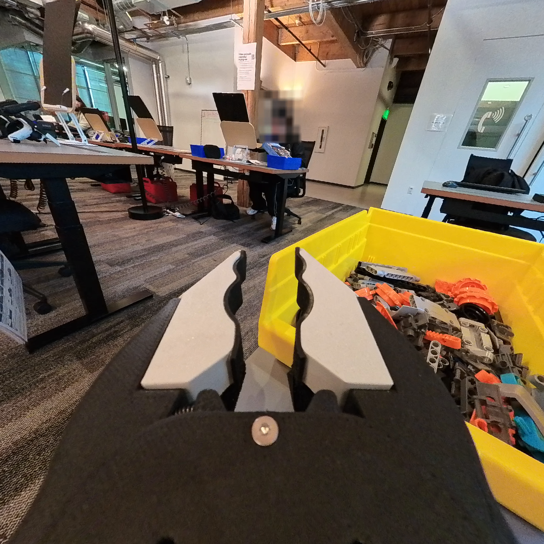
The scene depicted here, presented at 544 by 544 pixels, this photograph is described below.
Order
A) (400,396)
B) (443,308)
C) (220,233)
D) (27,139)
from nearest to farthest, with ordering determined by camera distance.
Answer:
1. (400,396)
2. (443,308)
3. (27,139)
4. (220,233)

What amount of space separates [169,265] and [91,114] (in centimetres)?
305.4

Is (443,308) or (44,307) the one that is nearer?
(443,308)

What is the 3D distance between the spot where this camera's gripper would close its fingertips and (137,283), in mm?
1624

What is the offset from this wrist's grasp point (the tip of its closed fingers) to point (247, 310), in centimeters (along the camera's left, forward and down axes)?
(15.0, 123.4, 24.6)

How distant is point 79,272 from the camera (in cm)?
103.6

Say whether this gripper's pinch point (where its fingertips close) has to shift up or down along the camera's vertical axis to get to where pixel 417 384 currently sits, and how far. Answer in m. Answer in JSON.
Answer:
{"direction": "down", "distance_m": 0.045}

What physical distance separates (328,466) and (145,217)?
2986 millimetres

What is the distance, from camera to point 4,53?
4648 millimetres

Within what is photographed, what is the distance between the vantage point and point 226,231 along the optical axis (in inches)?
101.61

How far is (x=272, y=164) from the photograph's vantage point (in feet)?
6.85

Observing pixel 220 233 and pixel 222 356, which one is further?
pixel 220 233

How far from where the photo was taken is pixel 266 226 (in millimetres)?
2894

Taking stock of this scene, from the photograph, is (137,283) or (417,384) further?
(137,283)

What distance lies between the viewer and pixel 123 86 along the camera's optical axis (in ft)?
7.00

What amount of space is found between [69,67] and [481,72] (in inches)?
181.48

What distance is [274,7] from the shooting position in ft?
13.42

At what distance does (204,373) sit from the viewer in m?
0.07

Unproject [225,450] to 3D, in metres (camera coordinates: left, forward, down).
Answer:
(0.010, 0.047, 0.037)

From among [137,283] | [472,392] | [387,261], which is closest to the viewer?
[472,392]

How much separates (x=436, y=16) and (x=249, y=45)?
365.3 centimetres

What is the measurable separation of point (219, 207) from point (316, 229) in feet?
4.12

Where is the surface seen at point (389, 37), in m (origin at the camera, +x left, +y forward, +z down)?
(-2.495, 4.838, -4.970)

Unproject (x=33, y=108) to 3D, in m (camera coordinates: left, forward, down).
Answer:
(0.983, 0.939, -0.674)

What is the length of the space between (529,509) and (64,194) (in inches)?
50.99

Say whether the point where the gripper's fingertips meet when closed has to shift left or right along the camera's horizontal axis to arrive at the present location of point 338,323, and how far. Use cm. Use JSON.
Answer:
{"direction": "right", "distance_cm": 2.5}

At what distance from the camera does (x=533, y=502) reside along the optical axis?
0.11 metres
